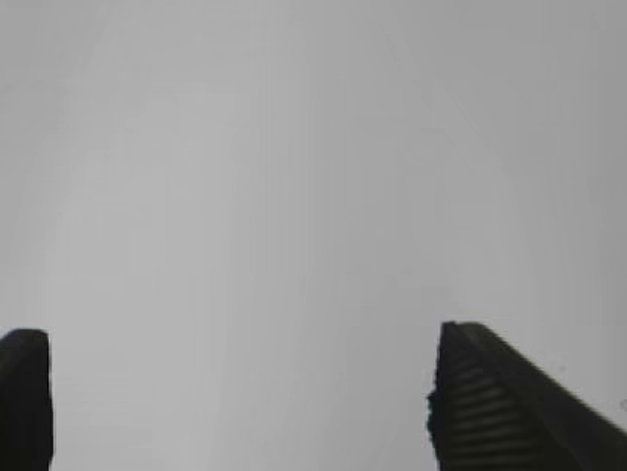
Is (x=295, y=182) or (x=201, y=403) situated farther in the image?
(x=295, y=182)

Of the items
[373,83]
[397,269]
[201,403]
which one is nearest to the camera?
[201,403]

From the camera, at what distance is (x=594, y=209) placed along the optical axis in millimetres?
440

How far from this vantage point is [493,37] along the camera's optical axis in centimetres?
48.1

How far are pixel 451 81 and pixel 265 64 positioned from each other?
114mm

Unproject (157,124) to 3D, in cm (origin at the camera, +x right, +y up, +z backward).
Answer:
(-9.3, 6.6, -43.7)

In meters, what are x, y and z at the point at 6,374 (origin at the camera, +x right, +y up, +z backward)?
(-0.041, -0.018, -0.097)

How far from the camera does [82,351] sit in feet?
1.255

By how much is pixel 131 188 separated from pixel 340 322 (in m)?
0.140

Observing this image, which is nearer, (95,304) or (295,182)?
(95,304)

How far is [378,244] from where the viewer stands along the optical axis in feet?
1.377

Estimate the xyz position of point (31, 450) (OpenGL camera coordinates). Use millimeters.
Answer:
(-41, -31, -106)

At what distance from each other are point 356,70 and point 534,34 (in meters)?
0.117

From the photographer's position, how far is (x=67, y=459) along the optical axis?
36.2 centimetres

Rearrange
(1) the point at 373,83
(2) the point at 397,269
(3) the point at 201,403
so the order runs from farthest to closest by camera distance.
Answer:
1. (1) the point at 373,83
2. (2) the point at 397,269
3. (3) the point at 201,403

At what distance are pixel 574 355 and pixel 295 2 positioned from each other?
0.881 feet

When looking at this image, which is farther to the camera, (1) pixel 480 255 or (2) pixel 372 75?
(2) pixel 372 75

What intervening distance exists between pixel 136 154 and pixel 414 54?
0.184m

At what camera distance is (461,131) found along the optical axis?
452 mm

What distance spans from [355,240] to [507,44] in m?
0.167

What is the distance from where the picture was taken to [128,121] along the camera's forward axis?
1.429 feet

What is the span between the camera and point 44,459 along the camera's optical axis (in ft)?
0.370

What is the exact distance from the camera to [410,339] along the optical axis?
401 millimetres
